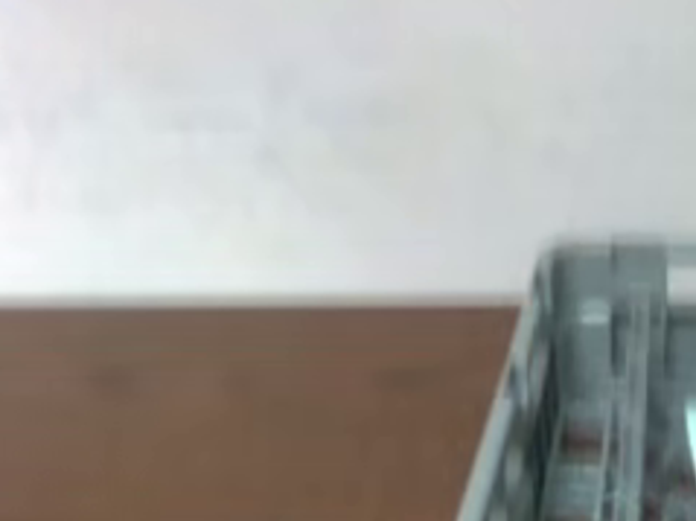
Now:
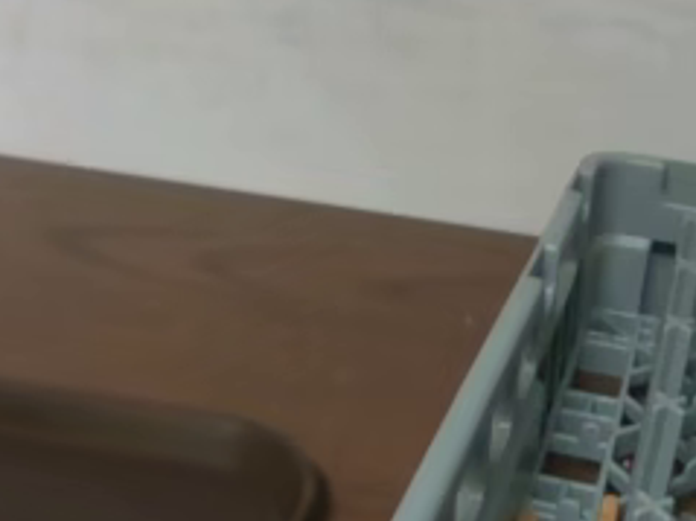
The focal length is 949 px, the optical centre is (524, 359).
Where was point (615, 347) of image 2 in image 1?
[594, 414]
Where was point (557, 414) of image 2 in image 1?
[550, 491]
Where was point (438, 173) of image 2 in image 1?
[419, 263]
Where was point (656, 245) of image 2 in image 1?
[615, 318]
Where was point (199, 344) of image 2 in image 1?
[238, 466]
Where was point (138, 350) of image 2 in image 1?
[187, 481]
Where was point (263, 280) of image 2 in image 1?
[282, 392]
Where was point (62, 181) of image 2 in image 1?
[89, 322]
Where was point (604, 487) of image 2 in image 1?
out of view
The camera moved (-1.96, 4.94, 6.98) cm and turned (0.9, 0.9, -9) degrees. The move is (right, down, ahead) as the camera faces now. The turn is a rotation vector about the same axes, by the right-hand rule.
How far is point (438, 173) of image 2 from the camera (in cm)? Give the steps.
In image 1: (419, 263)
Lens distortion: small
With the camera's turn undone = (419, 263) rotated by (-0.9, -0.9, 9) degrees = (419, 261)
Shift in y = 261 - 173 = 88 px
Pixels from centre = 261 - 359 = -98 px
Depth = (focal length * move down - pixels from centre * move ahead) / shift = (949 * 4.94 - (-98) * 6.98) / 88 = (4688.06 - (-684.04)) / 88 = 5372.1 / 88 = 61.0 cm
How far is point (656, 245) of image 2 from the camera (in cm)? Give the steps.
In image 1: (615, 318)
Lens distortion: small
With the camera's turn undone = (615, 318) rotated by (-0.9, -0.9, 9) degrees = (604, 346)
Shift in y = 346 - 245 = 101 px
Pixels from centre = 346 - 359 = -13 px
Depth = (focal length * move down - pixels from centre * move ahead) / shift = (949 * 4.94 - (-13) * 6.98) / 101 = (4688.06 - (-90.74)) / 101 = 4778.8 / 101 = 47.3 cm
